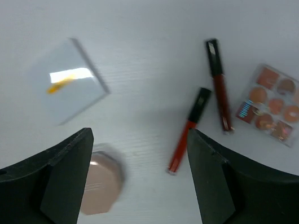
Measured across, the white card at pixel x=67, y=87 comes to 73 mm.
From the lens, the palette at pixel x=277, y=105 is about 234 mm away.
Measured point to point, the table at pixel x=129, y=13 and the palette at pixel x=277, y=105 are 188 mm apart.
